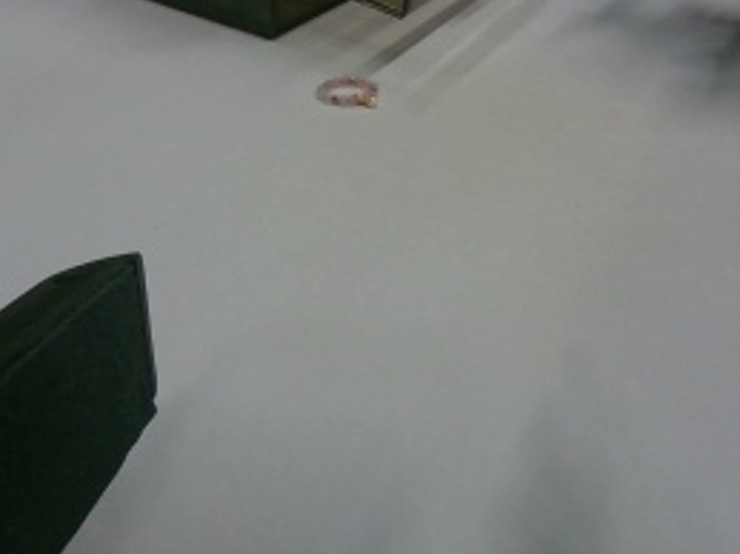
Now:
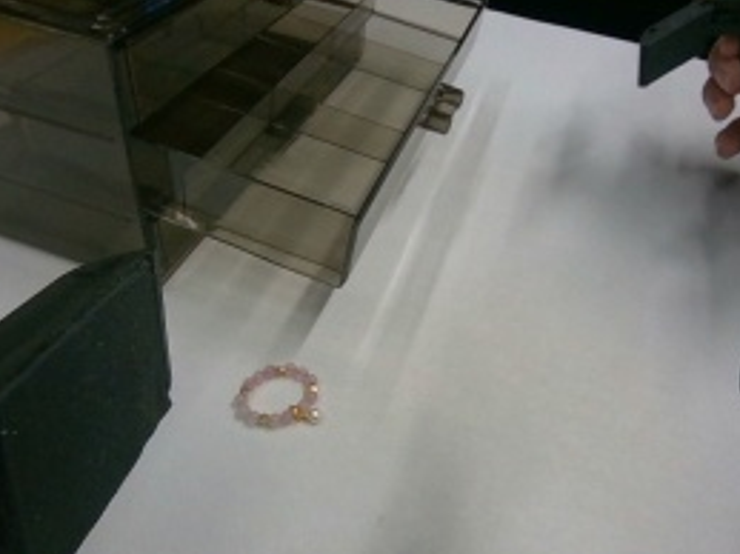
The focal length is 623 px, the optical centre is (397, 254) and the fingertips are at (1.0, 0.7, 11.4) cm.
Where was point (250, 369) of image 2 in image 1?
[330, 76]
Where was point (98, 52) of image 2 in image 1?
out of view
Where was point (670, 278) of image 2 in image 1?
[678, 80]
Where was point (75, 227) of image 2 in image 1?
out of view
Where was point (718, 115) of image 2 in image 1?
out of view
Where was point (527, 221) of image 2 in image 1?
[567, 37]
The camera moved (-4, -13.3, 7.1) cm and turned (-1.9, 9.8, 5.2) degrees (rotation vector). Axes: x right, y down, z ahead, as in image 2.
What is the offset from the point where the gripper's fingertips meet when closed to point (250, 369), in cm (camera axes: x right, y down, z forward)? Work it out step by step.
Match in image 1: (330, 76)
Lens distortion: small
Corrected for the turn = (330, 76) rotated by (1.9, -9.8, -5.2) degrees = (200, 59)
Parallax in y = 59 − 369 = -310 px
Pixels from centre = 59 − 254 = -195 px
Depth = (focal length × move down − pixels from centre × move ahead) / parallax = (623 × (-13.3) − (-195) × 7.1) / (-310) = (-8285.9 − (-1384.5)) / (-310) = -6901.4 / (-310) = 22.3 cm
Right of the camera = (x − centre x) × depth / focal length = (250 − 397) × 22.3 / 623 = -5.3 cm
Down from the camera = (y − centre y) × depth / focal length = (369 − 254) × 22.3 / 623 = 4.1 cm
Offset = (right, down, depth) − fingertips = (-5.3, 4.1, 22.3) − (1.0, 0.7, 11.4) = (-6.3, 3.4, 10.9) cm
If I closed now, would that point be between the fingertips? no
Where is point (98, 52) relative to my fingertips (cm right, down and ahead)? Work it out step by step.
Match in image 1: out of view, so can't triangulate
Depth by eye ≈ 18.0 cm
Right of the camera = (x − centre x) × depth / focal length = (98 − 397) × 18.0 / 623 = -8.6 cm
Down from the camera = (y − centre y) × depth / focal length = (52 − 254) × 18.0 / 623 = -5.8 cm
Offset = (right, down, depth) − fingertips = (-8.6, -5.8, 18.0) − (1.0, 0.7, 11.4) = (-9.6, -6.5, 6.6) cm
If I closed now, would that point be between the fingertips? no
